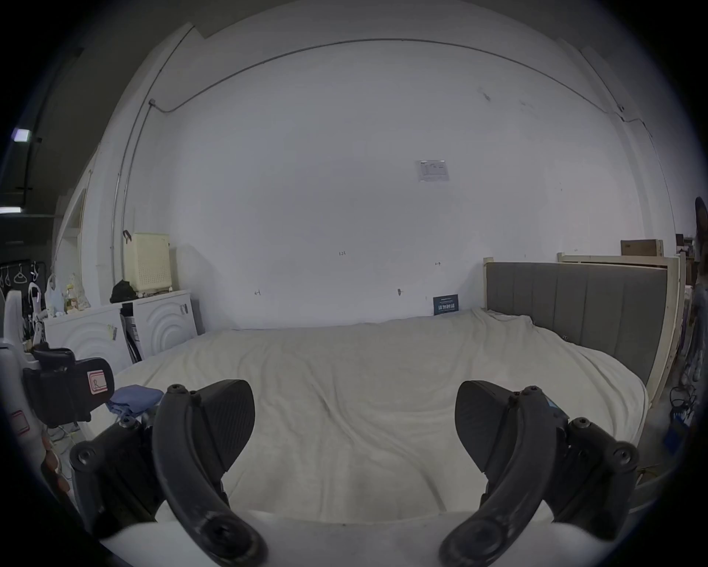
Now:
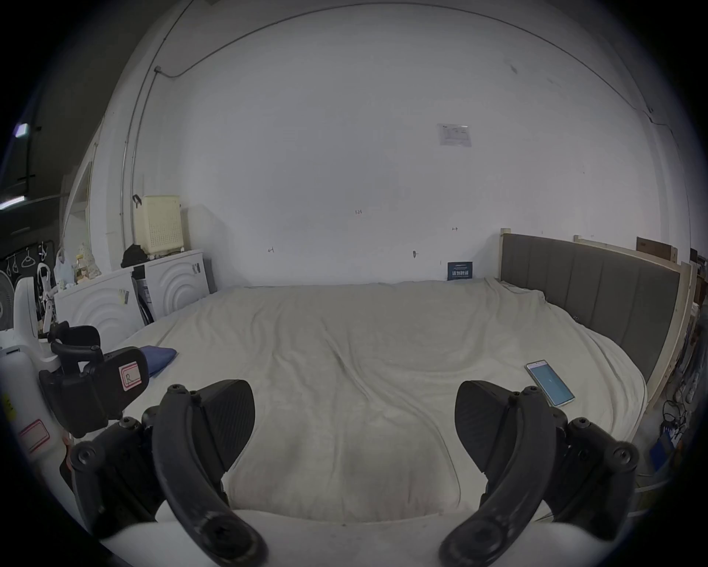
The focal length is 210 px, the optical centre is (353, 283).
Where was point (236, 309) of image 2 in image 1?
[223, 352]
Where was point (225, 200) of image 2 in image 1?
[212, 242]
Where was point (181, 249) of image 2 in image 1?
[170, 289]
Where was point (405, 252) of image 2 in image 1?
[389, 291]
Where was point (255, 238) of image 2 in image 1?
[242, 280]
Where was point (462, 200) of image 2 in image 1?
[443, 234]
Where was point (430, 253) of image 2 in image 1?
[414, 290]
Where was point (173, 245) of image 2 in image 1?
[161, 284]
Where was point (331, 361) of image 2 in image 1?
[317, 406]
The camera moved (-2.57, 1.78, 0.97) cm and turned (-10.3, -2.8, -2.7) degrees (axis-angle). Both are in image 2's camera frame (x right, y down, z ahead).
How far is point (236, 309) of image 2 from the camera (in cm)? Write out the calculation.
In image 1: (223, 352)
Lens distortion: too large to triangulate
Estimated depth ≈ 96.7 cm
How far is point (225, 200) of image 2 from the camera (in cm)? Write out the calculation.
In image 1: (212, 242)
Lens distortion: too large to triangulate
Estimated depth ≈ 136.6 cm
